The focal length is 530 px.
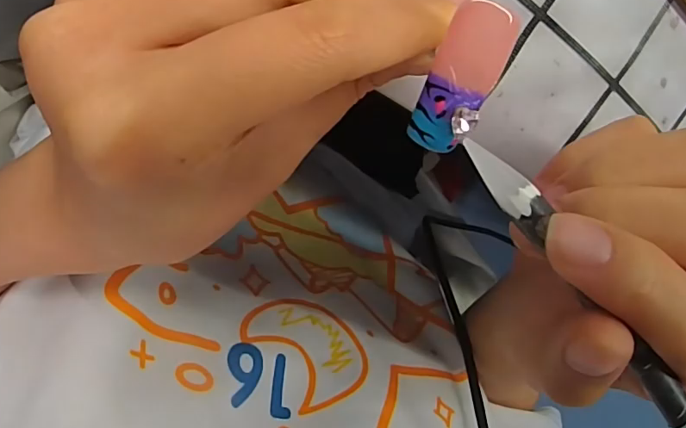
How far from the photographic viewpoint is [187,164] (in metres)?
0.081

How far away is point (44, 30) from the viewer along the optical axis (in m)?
0.076

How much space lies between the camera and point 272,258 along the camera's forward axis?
10.61 inches

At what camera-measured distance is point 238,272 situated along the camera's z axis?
0.817 feet

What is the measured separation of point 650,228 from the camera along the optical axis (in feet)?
0.283

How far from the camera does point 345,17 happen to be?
3.26 inches

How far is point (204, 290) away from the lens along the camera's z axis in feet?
0.736
